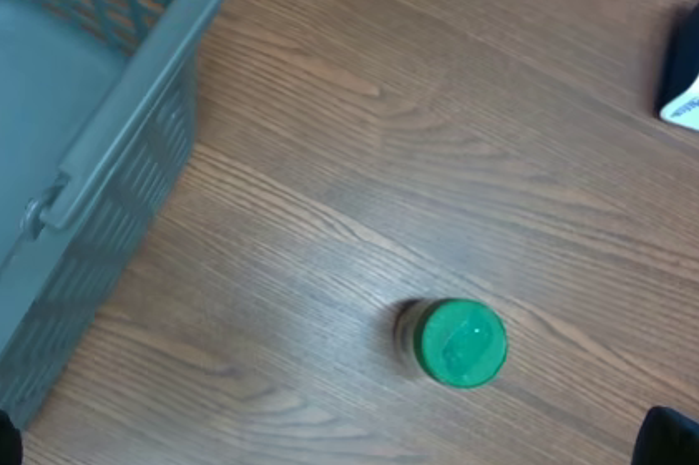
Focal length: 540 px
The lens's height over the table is 47 cm.
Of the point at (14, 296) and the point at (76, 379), the point at (14, 296) is higher.
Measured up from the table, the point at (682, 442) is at 39 cm.
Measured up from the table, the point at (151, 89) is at 26 cm.
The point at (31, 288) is 26 cm above the table.
